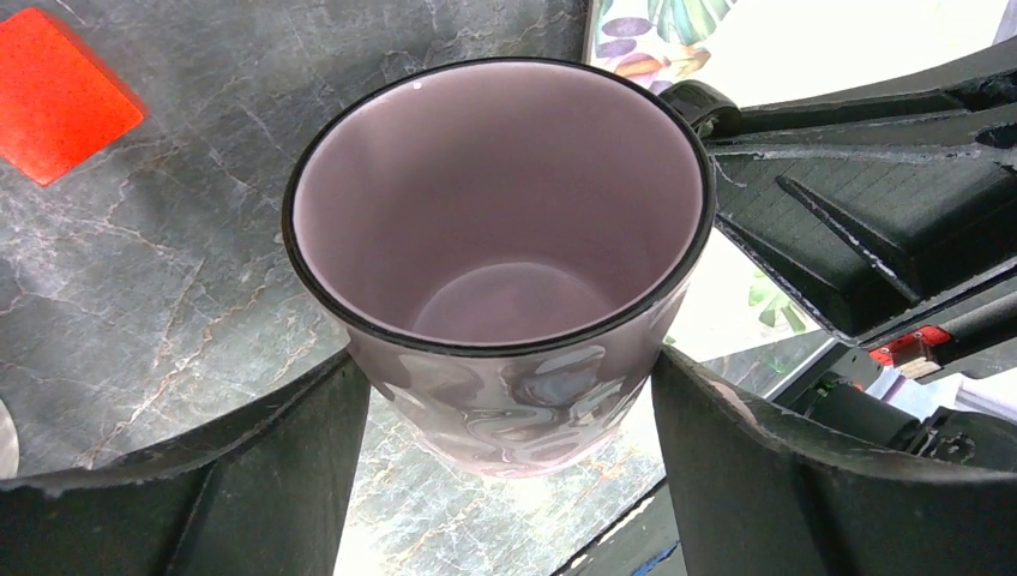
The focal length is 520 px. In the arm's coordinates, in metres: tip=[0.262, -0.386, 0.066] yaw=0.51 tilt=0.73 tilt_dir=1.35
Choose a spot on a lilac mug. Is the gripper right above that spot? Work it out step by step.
Lilac mug: at (499, 203)
Where the gripper would land: (510, 354)
Offset right in the image ≈ 0.005 m (measured parallel to the ground, though from here the point appears left of the landing spot)
Offset up in the image ≈ 0.041 m
Image right, in the arm's axes = (cos(yaw), sin(yaw)) = (cos(0.51), sin(0.51)) = (0.873, 0.488)
Image up, in the arm's axes = (-sin(yaw), cos(yaw)) = (-0.488, 0.873)
Move = offset right × image right + offset up × image up = 0.005 × (0.873, 0.488) + 0.041 × (-0.488, 0.873) = (-0.016, 0.038) m
Goal = tip + move = (0.262, -0.386) + (-0.016, 0.038) = (0.246, -0.348) m
Distance to move = √((-0.016)² + 0.038²) = 0.041 m
Lined up (within 0.02 m)? 0.041 ≥ 0.02, so no
